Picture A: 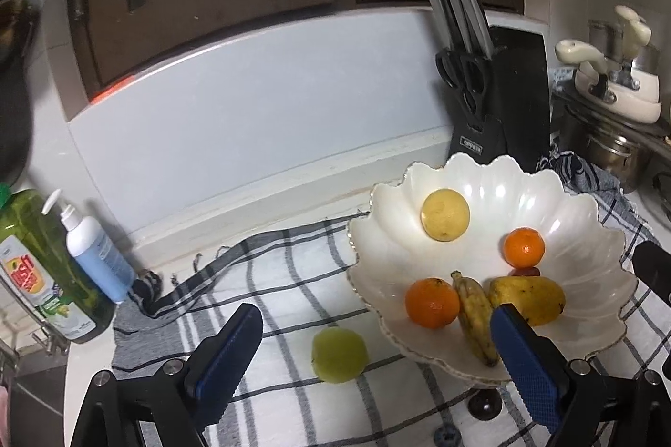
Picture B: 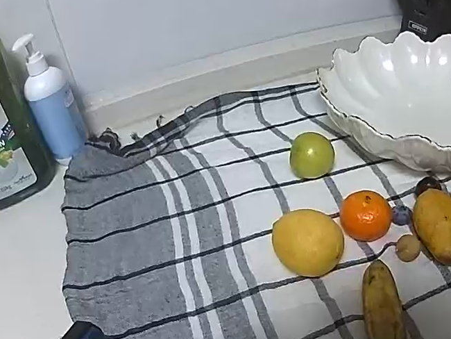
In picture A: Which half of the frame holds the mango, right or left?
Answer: Right.
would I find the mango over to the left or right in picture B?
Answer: Right.
